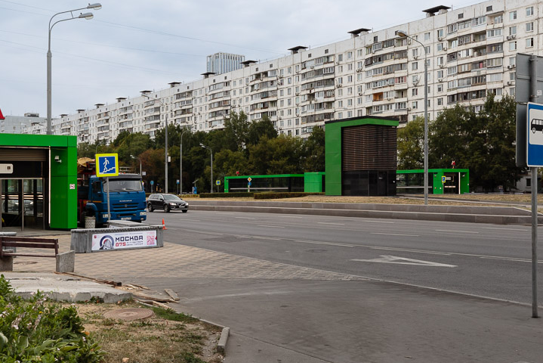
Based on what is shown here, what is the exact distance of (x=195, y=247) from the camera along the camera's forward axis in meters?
18.8

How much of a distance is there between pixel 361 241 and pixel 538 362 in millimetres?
13756

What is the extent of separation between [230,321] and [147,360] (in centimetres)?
270

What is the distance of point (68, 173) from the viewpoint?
979 inches

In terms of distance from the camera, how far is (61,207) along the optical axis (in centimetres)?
2512

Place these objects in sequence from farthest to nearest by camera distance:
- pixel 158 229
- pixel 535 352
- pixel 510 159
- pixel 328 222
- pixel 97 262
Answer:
pixel 510 159 > pixel 328 222 > pixel 158 229 > pixel 97 262 > pixel 535 352

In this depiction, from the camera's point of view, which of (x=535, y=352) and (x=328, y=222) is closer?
(x=535, y=352)

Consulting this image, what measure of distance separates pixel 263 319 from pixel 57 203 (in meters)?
19.2

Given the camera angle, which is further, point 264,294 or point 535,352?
point 264,294

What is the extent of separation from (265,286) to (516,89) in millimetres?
5684

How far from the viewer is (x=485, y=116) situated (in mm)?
73602

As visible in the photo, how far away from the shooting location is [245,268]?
45.8 ft

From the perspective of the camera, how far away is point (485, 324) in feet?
25.7

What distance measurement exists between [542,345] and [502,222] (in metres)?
22.9

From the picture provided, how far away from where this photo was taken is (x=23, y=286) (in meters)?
9.19

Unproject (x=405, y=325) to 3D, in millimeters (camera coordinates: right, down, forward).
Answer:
(1744, 1879, 7815)

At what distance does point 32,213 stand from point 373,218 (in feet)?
57.5

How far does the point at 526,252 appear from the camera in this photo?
15904 mm

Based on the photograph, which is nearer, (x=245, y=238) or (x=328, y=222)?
(x=245, y=238)

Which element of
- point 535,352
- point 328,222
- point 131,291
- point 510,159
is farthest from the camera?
point 510,159

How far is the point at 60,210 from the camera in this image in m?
25.2

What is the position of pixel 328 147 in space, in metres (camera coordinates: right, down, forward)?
(4.89, -2.86, 50.77)

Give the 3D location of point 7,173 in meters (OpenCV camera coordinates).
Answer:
(-10.54, -0.31, 23.63)
